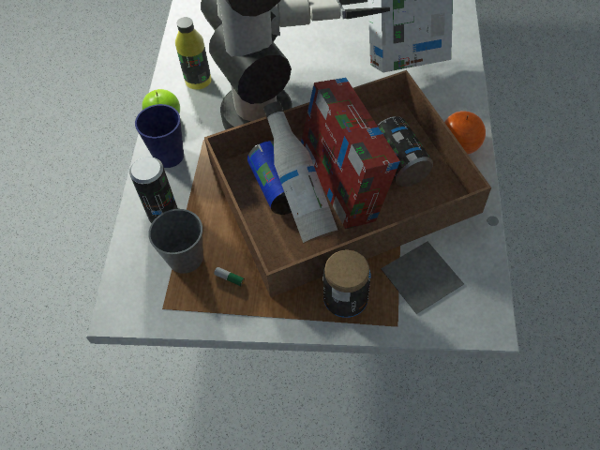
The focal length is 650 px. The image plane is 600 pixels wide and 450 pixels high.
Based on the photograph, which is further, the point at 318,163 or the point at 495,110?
the point at 495,110

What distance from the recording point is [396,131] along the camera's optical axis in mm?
1138

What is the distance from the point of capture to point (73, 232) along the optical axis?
1874 millimetres

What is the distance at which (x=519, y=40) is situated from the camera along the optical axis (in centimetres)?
223.2

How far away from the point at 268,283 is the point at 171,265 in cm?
16.9

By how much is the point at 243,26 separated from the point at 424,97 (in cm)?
35.8

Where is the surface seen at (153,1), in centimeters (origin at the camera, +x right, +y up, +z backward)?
(-53.1, 81.2, -240.1)

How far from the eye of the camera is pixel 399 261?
1.083 m

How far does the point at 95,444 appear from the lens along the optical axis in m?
1.551

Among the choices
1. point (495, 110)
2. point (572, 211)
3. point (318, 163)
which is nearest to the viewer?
point (318, 163)

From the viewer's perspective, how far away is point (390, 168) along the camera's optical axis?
100.9cm

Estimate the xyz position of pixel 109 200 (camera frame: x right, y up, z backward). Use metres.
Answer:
(-0.553, 0.072, -1.929)

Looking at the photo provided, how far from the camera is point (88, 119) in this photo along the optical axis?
210.1 cm

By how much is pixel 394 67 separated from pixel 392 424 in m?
0.837

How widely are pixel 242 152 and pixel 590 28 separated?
1634mm

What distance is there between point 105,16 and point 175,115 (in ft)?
4.599

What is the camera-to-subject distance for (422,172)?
113.6 cm

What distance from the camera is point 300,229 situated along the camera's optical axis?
41.07 inches

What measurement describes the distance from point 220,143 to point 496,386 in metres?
0.922

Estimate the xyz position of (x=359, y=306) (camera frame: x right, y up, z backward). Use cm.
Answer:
(9.2, -12.5, -100.6)

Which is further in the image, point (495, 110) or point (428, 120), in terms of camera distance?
point (495, 110)

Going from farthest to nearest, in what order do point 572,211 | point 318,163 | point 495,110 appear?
1. point 495,110
2. point 572,211
3. point 318,163

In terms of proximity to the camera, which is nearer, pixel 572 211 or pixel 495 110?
pixel 572 211
